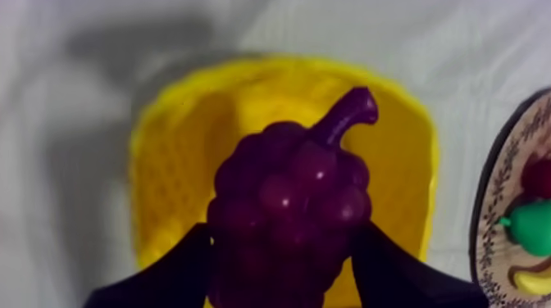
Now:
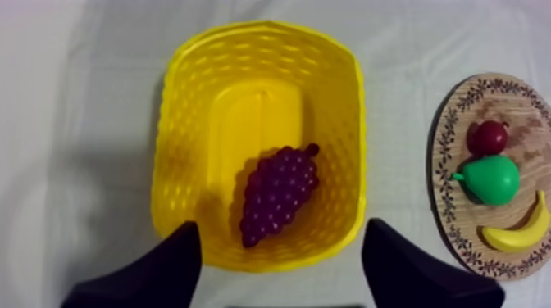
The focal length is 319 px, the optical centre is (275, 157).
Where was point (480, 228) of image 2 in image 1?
[513, 271]
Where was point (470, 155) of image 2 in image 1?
[521, 190]
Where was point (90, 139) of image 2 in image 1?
[58, 178]
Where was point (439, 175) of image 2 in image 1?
[486, 220]
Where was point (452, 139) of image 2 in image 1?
[508, 176]
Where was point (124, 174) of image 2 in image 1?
[107, 223]
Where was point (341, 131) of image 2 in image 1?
[391, 201]
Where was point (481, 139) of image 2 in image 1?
[538, 178]
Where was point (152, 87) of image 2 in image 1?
[123, 107]
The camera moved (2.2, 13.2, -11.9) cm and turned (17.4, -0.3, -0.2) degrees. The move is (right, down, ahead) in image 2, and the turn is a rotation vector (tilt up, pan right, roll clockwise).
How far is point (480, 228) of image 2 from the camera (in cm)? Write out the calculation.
Match in image 1: (513, 271)
Lens distortion: too large to triangulate
Depth by eye ≈ 36.6 cm
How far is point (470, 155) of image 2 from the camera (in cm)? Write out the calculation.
Match in image 1: (521, 190)
Lens distortion: too large to triangulate
Depth by eye ≈ 38.4 cm
